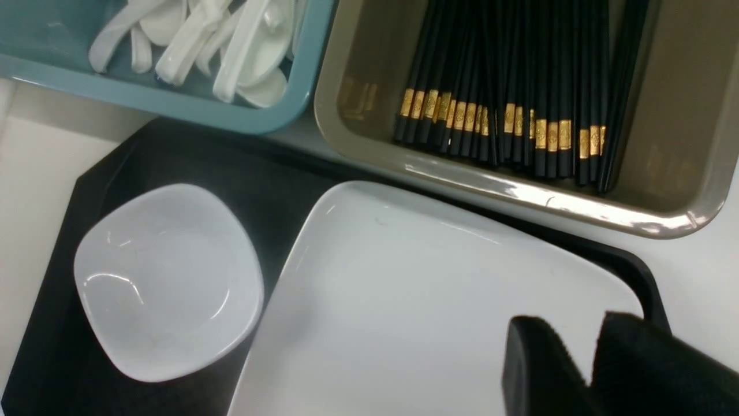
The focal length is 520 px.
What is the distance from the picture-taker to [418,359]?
0.36 meters

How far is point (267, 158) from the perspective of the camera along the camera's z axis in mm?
384

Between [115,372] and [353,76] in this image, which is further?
[115,372]

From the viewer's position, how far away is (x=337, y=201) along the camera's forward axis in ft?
1.21

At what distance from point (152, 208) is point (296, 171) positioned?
10.6 cm

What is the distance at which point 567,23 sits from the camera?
1.190ft

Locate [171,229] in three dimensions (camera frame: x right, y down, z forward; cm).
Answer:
(-15.2, 0.8, 38.3)

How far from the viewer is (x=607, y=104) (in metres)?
0.36

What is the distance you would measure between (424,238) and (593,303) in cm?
12.0

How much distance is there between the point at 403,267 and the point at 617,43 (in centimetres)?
21.5

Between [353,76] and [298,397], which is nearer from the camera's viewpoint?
[353,76]

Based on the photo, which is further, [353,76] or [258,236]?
[258,236]

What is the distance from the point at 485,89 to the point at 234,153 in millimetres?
186

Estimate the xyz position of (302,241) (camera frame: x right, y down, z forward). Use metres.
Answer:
(-0.055, 0.017, 0.371)

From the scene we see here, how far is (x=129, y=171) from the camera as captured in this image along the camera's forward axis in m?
0.40

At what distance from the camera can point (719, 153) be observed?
0.897ft

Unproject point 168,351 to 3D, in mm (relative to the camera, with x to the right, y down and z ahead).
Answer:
(-149, 94, 371)

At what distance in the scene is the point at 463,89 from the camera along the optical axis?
0.37m

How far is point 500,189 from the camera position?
0.926ft

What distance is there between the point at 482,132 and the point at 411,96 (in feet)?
0.18

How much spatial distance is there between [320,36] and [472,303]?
7.84 inches
